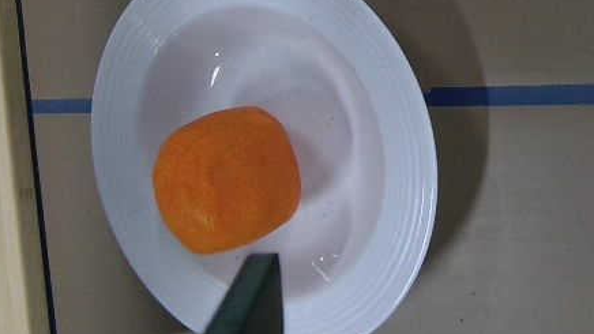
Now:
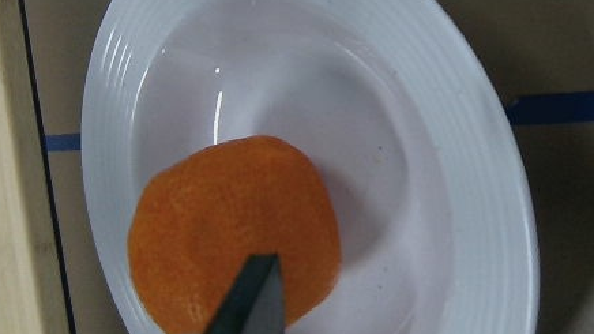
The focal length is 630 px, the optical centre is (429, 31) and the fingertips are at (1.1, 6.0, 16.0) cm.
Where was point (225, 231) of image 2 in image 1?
[233, 168]
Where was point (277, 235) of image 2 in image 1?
[266, 172]
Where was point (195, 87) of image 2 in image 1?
[193, 68]
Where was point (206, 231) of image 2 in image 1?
[220, 167]
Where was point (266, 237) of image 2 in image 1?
[260, 174]
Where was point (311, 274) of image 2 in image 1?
[286, 200]
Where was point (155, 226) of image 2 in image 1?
[181, 164]
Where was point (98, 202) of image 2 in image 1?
[103, 152]
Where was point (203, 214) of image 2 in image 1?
[218, 156]
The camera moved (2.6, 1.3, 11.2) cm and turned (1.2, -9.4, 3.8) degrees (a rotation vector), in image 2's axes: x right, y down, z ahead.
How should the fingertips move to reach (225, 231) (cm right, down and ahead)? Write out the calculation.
Same point in image 1: (233, 168)
Lens distortion: small
Without the rotation = (233, 168) rotated by (-1.2, 9.4, -3.8) degrees = (351, 186)
Shift in x = 351 - 225 = 126 px
Pixels from centre = 351 - 429 = -78 px
Depth = (focal length * move right - pixels from centre * move ahead) / shift = (630 * 2.6 - (-78) * 11.2) / 126 = (1638 - (-873.6)) / 126 = 2511.6 / 126 = 19.9 cm
Right of the camera = (x - centre x) * depth / focal length = (225 - 429) * 19.9 / 630 = -6.4 cm
Down from the camera = (y - centre y) * depth / focal length = (231 - 31) * 19.9 / 630 = 6.3 cm
Offset = (right, down, depth) - fingertips = (-6.4, 6.3, 19.9) - (1.1, 6.0, 16.0) = (-7.5, 0.3, 3.9) cm
If I closed now, would that point be between the fingertips? no
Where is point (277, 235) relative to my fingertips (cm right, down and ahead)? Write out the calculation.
Same point in image 1: (266, 172)
Lens distortion: small
Without the rotation = (266, 172) rotated by (-1.2, 9.4, -3.8) degrees = (382, 189)
Shift in x = 382 - 277 = 105 px
Pixels from centre = 382 - 429 = -47 px
Depth = (focal length * move right - pixels from centre * move ahead) / shift = (630 * 2.6 - (-47) * 11.2) / 105 = (1638 - (-526.4)) / 105 = 2164.4 / 105 = 20.6 cm
Right of the camera = (x - centre x) * depth / focal length = (277 - 429) * 20.6 / 630 = -5.0 cm
Down from the camera = (y - centre y) * depth / focal length = (235 - 31) * 20.6 / 630 = 6.7 cm
Offset = (right, down, depth) - fingertips = (-5.0, 6.7, 20.6) - (1.1, 6.0, 16.0) = (-6.1, 0.7, 4.6) cm
If I closed now, would that point be between the fingertips? no
